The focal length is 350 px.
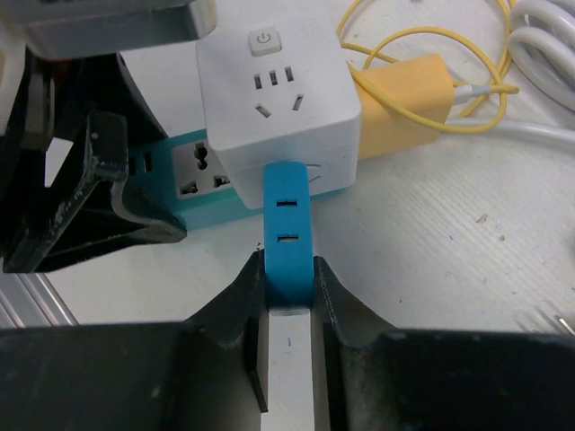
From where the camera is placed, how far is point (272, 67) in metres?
0.134

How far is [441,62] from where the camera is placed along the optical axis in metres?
0.164

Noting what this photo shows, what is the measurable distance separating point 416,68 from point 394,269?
0.375ft

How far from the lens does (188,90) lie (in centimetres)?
25.9

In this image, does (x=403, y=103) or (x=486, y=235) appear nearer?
(x=403, y=103)

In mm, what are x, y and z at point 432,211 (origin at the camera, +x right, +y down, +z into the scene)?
(83, -6, 212)

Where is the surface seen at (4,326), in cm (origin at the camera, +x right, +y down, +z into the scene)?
(-24.5, 8.9, 29.5)

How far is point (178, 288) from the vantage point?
0.256 meters

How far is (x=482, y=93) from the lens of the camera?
183 millimetres

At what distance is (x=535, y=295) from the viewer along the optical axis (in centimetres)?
19.6

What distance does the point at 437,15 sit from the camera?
21.4 cm

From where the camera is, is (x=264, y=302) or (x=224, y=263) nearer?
(x=264, y=302)

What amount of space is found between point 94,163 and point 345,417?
91 mm

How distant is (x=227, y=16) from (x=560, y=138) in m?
0.228

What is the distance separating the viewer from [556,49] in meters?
0.193

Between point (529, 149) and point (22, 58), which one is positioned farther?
point (529, 149)

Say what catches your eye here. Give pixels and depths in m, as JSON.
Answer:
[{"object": "white cube socket", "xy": [279, 108], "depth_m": 0.129}, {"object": "blue plug", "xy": [287, 206], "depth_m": 0.126}, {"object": "yellow charger", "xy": [415, 84], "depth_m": 0.163}]

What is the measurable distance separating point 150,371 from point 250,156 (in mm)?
109
